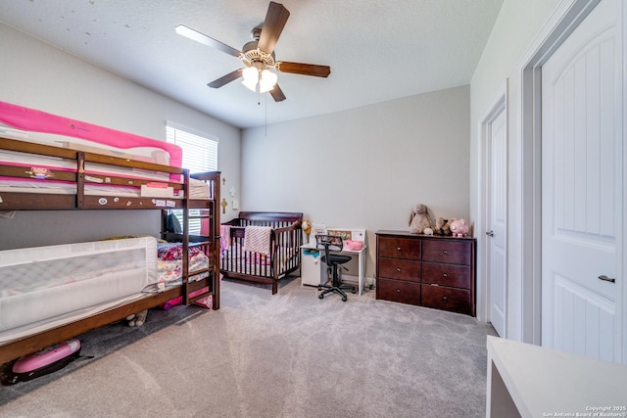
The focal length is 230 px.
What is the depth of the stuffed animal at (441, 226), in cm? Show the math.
Edge pixels: (442, 217), (442, 235)
Real size ≈ 21.7 cm
Size in pixels = 235 - 217 = 18 px
Depth = focal length * real size / size in pixels = 230 * 21.7 / 18 = 277.3 cm
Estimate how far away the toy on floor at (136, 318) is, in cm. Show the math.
Edge pixels: (125, 320), (148, 312)
Real size ≈ 22.7 cm
Size in pixels = sqrt((148 - 125)^2 + (320 - 312)^2) = 24 px
Depth = focal length * real size / size in pixels = 230 * 22.7 / 24 = 217.5 cm
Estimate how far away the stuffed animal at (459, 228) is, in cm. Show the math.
Edge pixels: (449, 227), (469, 227)
Real size ≈ 23.1 cm
Size in pixels = 469 - 449 = 20 px
Depth = focal length * real size / size in pixels = 230 * 23.1 / 20 = 265.6 cm
